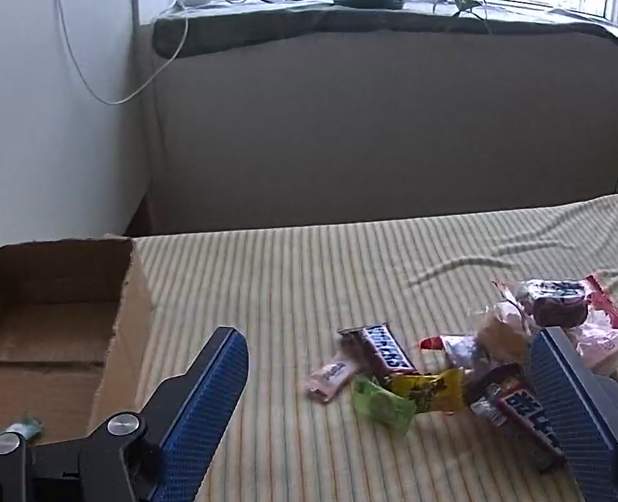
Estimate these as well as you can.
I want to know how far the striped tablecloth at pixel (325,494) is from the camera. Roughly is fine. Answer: 24 centimeters
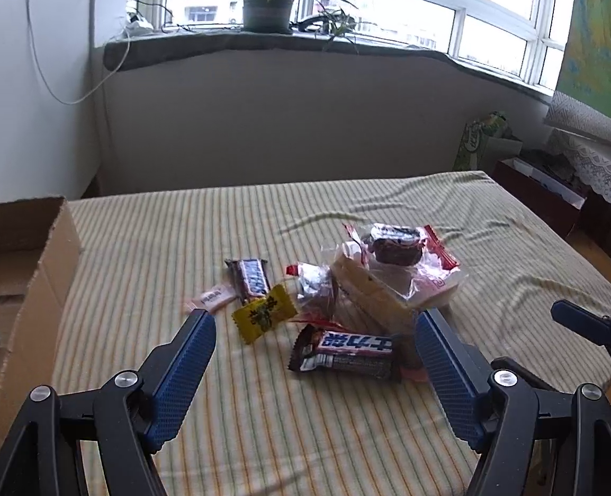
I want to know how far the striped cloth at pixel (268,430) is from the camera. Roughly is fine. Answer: 19 centimeters
